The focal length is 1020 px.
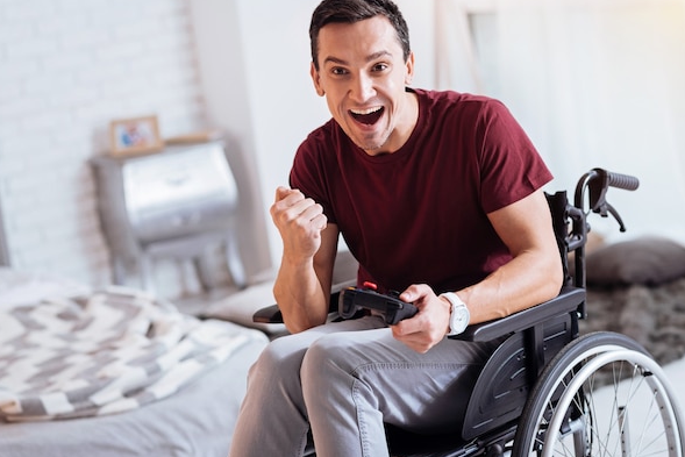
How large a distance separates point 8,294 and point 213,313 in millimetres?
701

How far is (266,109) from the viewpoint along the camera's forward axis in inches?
184

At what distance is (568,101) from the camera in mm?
3981

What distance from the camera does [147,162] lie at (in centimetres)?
451

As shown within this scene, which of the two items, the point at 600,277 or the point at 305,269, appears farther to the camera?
the point at 600,277

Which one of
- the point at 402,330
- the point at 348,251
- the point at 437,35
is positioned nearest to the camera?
the point at 402,330

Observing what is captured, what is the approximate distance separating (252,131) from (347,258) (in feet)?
7.85

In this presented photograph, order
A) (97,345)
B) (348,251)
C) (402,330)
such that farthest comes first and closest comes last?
1. (97,345)
2. (348,251)
3. (402,330)

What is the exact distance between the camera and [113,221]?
15.1 ft

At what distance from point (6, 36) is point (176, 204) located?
1.07m

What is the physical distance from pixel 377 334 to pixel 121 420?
35.7 inches

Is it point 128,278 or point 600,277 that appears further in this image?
point 128,278

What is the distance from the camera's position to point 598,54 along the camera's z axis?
12.7 ft

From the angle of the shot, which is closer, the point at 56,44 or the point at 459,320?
the point at 459,320

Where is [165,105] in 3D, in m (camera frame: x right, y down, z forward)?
(-0.86, -0.60, 4.96)

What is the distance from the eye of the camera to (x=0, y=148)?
4.58 meters

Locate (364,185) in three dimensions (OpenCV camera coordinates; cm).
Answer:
(4, -8, 195)

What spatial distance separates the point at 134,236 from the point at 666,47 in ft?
7.64

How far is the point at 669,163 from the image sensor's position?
3.80 m

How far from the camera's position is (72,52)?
471 cm

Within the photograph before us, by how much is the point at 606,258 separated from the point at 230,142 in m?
1.93

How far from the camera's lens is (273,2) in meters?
4.58

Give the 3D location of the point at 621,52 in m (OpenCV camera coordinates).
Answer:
(1.05, -0.66, 3.83)
